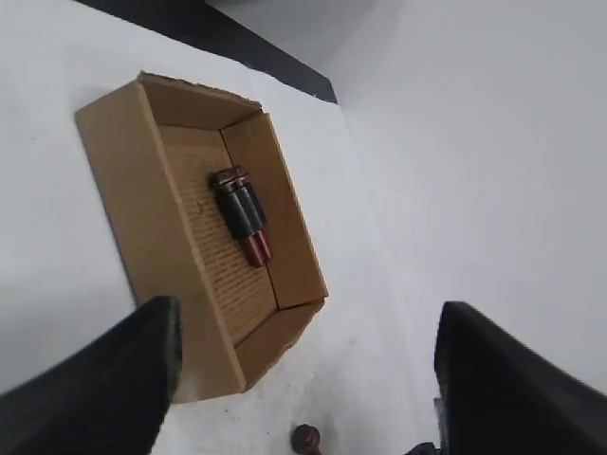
<question>what depth is the box at (x=107, y=164) at
Use inches. Round it.</question>
<answer>9</answer>
<question>what depth is the surface at (x=507, y=50) at
Use inches. Round it.</question>
<answer>29</answer>
<question>what depth is the surface at (x=111, y=156) at
Use inches. Round it.</question>
<answer>8</answer>
<question>what depth is the surface at (x=147, y=263) at
Use inches. Round it.</question>
<answer>9</answer>
